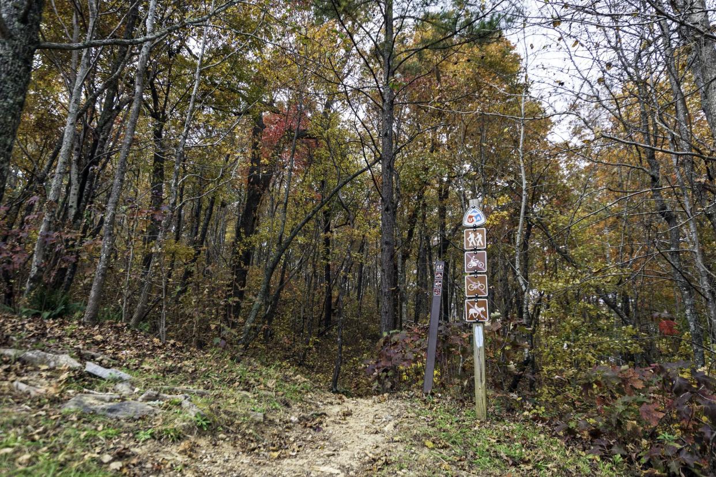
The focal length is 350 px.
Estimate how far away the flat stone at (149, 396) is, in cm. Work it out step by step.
Opposite edges: (137, 399), (159, 396)
Actual size ≈ 23.5 cm
Apparent size = √((159 - 137)² + (399 - 396)²) = 22 px
Depth = focal length · actual size / apparent size = 350 · 23.5 / 22 = 373.9 cm
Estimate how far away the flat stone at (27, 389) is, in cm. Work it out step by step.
Opposite edges: (12, 383), (45, 393)
Actual size ≈ 30.7 cm
Apparent size = √((45 - 12)² + (393 - 383)²) = 34 px
Depth = focal length · actual size / apparent size = 350 · 30.7 / 34 = 316.0 cm
